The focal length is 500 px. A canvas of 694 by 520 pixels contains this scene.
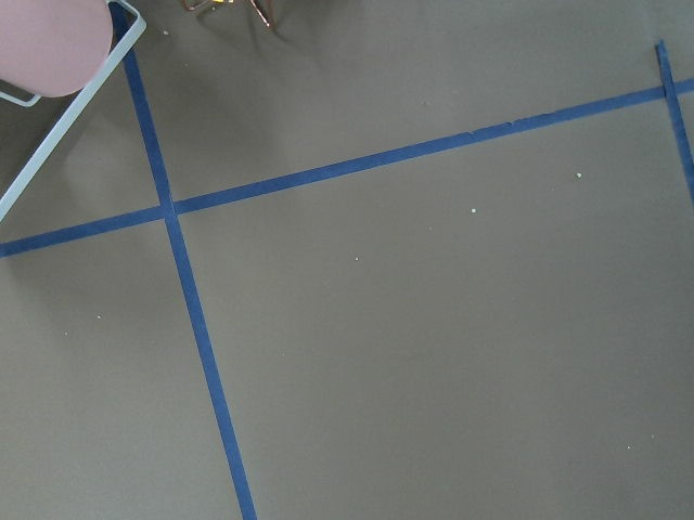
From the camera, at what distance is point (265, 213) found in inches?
14.66

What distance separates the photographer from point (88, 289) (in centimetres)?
36.2

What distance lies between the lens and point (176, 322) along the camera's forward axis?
1.207ft

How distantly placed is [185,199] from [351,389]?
0.186 meters

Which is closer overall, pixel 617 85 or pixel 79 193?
pixel 79 193

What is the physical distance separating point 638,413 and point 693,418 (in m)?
0.048

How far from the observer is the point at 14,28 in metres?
0.248

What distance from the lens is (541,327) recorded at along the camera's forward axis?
0.392m

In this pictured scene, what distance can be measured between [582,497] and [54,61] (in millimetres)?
472

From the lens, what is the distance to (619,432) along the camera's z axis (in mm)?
399

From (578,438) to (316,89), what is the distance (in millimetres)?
337

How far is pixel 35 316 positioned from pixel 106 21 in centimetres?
20.9

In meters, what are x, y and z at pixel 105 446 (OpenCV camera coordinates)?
(-0.175, 0.133, 0.365)

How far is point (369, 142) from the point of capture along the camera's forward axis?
37.8 cm

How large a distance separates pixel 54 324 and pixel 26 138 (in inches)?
5.26

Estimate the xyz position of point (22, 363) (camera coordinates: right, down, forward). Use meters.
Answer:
(-0.232, 0.072, 0.359)

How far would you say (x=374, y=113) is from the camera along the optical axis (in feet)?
1.241

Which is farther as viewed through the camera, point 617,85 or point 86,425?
point 617,85

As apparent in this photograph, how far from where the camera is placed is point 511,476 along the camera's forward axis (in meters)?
0.392

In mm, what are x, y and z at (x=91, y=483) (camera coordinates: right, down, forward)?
(-185, 160, 364)
